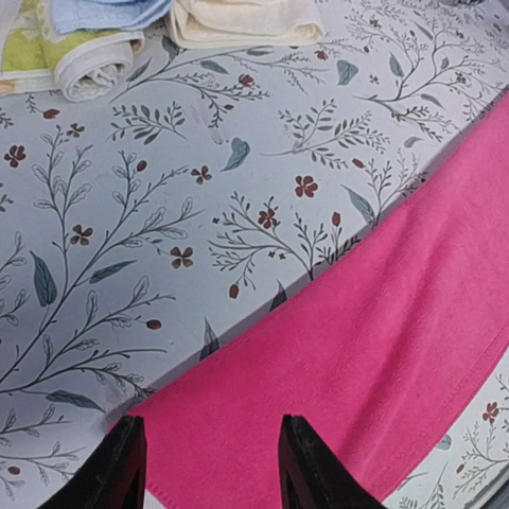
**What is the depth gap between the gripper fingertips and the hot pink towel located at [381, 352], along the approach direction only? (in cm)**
9.3 cm.

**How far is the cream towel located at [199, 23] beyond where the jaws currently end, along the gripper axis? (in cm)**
22.6 cm.

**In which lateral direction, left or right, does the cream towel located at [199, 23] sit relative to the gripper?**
Left.

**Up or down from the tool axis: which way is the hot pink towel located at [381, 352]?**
Down.

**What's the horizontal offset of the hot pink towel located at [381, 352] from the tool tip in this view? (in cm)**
Right by 10.5 cm.

